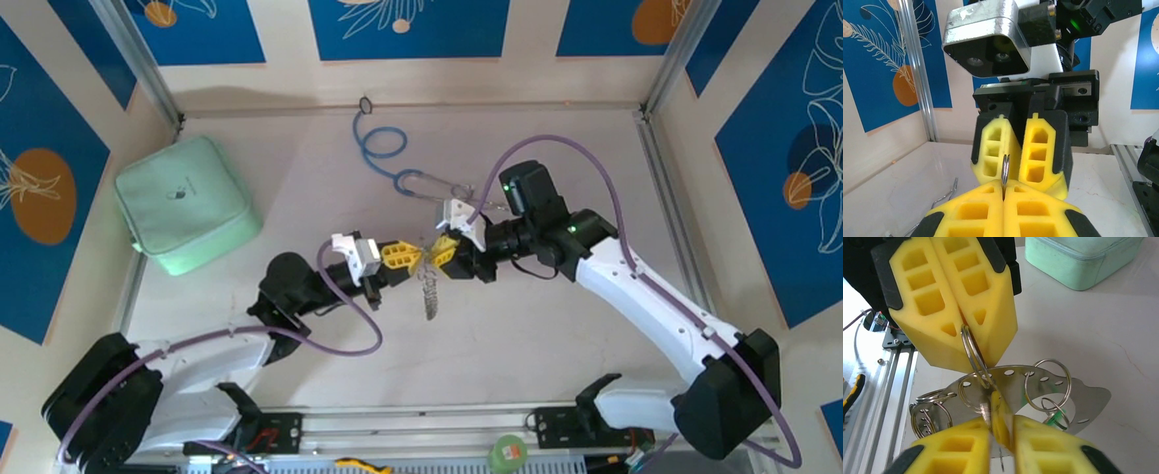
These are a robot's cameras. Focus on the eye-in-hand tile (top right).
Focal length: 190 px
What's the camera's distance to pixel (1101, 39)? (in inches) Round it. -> 22 inches
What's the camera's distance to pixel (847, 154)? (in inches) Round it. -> 22 inches
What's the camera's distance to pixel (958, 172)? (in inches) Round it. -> 23 inches
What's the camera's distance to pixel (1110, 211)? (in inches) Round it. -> 15 inches
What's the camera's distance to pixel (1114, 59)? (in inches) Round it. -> 23 inches
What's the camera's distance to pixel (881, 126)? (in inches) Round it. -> 26 inches
